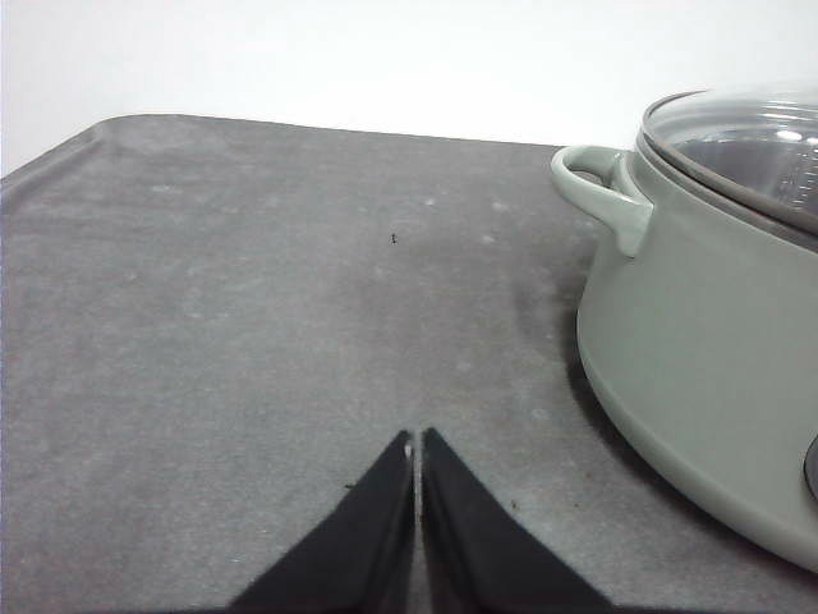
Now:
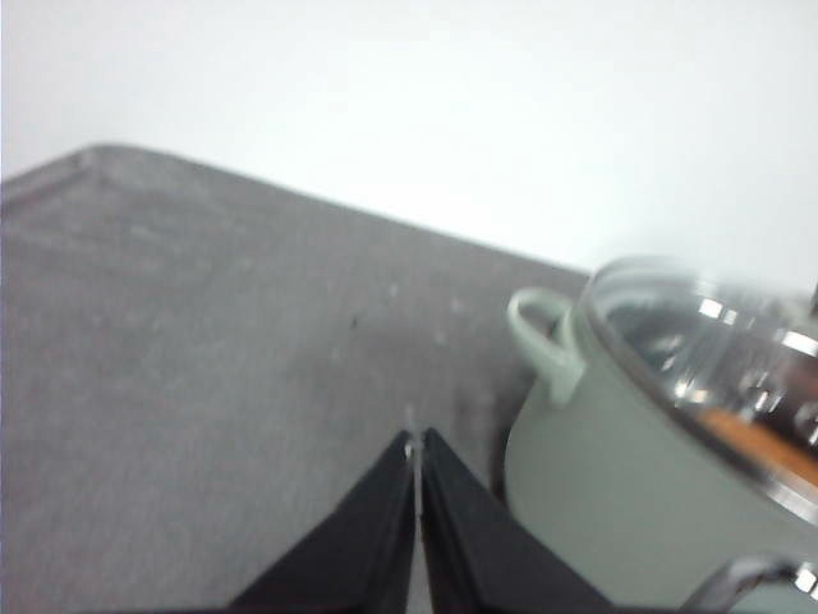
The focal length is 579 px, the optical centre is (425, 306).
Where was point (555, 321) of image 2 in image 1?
[610, 171]
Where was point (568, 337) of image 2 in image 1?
[628, 180]
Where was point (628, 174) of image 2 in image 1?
[666, 30]
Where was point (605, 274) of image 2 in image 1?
[660, 102]
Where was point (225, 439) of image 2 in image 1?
[278, 364]
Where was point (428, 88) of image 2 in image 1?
out of view
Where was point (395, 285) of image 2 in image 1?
[431, 198]
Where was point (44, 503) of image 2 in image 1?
[102, 448]
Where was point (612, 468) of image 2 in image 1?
[705, 303]
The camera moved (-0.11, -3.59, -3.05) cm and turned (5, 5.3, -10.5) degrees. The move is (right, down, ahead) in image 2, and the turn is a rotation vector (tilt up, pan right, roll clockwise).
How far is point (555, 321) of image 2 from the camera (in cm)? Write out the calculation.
In image 1: (610, 171)
Lens distortion: small
Without the rotation = (610, 171) rotated by (-5, -5.3, 10.5) degrees = (567, 255)
Disparity in y = 255 - 321 = -66 px
Pixels from centre = 255 - 306 = -51 px
Depth = (focal length · move down - pixels from centre · move ahead) / disparity = (579 · (-3.59) - (-51) · (-3.05)) / (-66) = (-2078.61 - 155.55) / (-66) = -2234.16 / (-66) = 33.9 cm
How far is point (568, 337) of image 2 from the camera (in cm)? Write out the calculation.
In image 1: (628, 180)
Lens distortion: small
Without the rotation = (628, 180) rotated by (-5, -5.3, 10.5) degrees = (582, 267)
Disparity in y = 267 - 337 = -70 px
Pixels from centre = 267 - 306 = -39 px
Depth = (focal length · move down - pixels from centre · move ahead) / disparity = (579 · (-3.59) - (-39) · (-3.05)) / (-70) = (-2078.61 - 118.95) / (-70) = -2197.56 / (-70) = 31.4 cm
